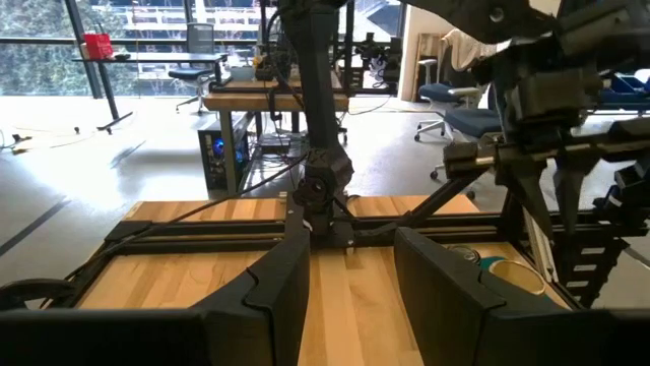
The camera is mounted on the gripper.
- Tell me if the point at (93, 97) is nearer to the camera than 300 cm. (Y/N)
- N
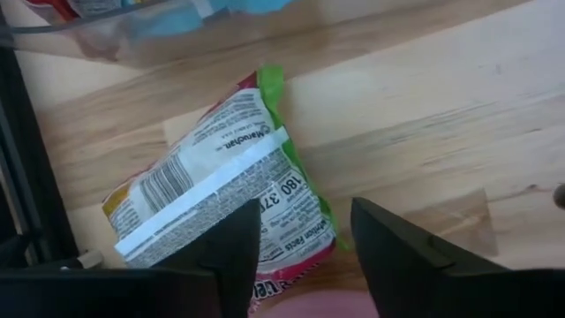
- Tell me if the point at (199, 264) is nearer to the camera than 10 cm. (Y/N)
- Y
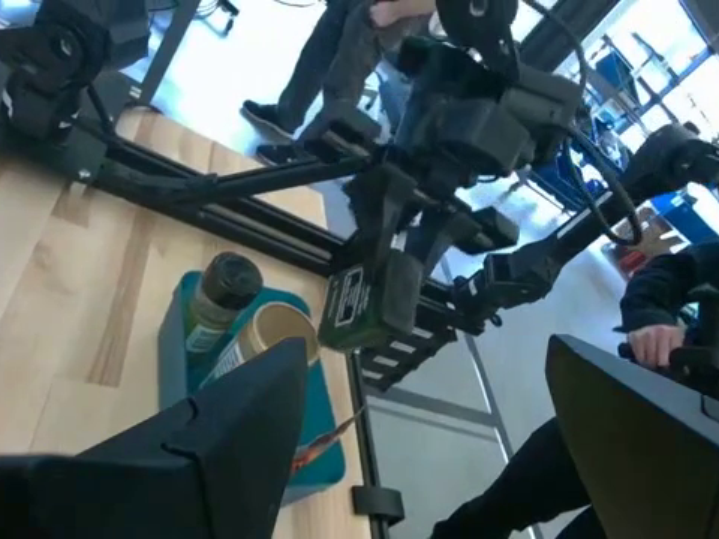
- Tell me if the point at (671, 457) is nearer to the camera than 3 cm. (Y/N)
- N
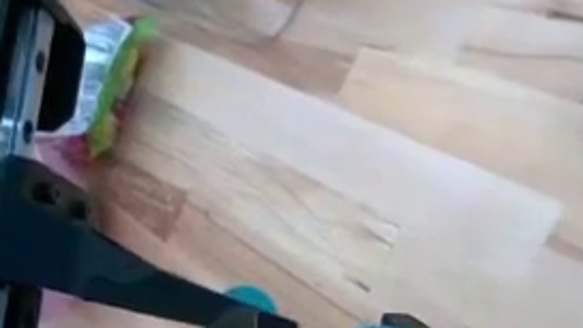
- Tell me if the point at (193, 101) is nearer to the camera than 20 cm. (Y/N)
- N
